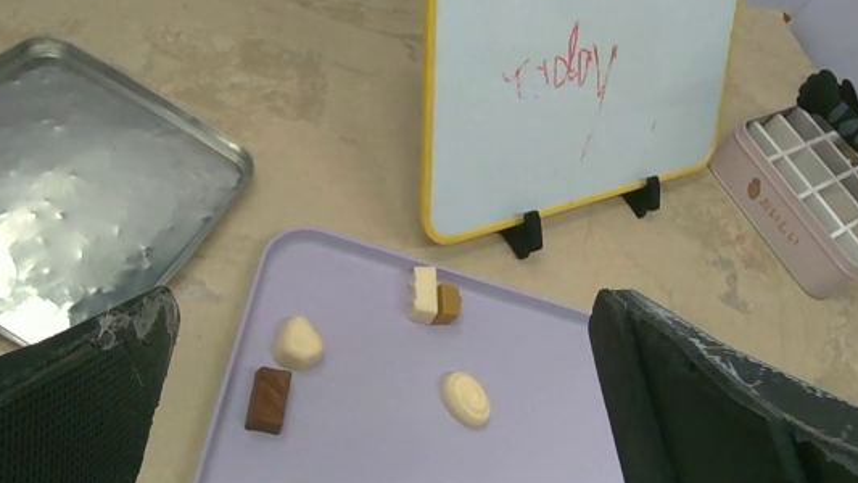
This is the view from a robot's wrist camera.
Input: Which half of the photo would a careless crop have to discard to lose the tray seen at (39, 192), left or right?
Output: left
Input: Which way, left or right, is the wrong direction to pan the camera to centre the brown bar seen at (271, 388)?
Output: right
